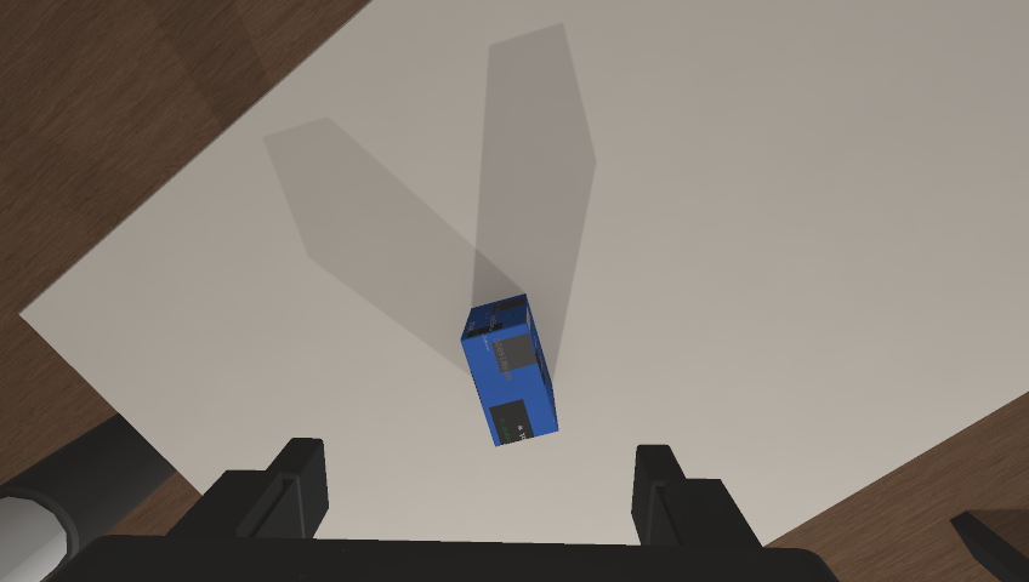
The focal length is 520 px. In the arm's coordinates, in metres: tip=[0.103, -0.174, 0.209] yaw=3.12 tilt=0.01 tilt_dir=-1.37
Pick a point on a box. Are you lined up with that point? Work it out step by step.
Box: at (510, 370)
Where the gripper would land: (505, 283)
Gap right in the image ≈ 0.006 m
Gap up in the image ≈ -0.040 m
Image right, in the arm's axes = (cos(yaw), sin(yaw)) = (cos(3.12), sin(3.12)) = (-1.000, 0.022)
Image up, in the arm's axes = (-sin(yaw), cos(yaw)) = (-0.022, -1.000)
Move = gap right · image right + gap up · image up = 0.006 · (-1.000, 0.022) + (-0.040) · (-0.022, -1.000) = (-0.005, 0.040) m
Target = tip + move = (0.103, -0.174) + (-0.005, 0.040) = (0.098, -0.134) m
Length of the move = √((-0.005)² + 0.040²) = 0.040 m
Lined up (within 0.02 m)? 0.040 ≥ 0.02, so no
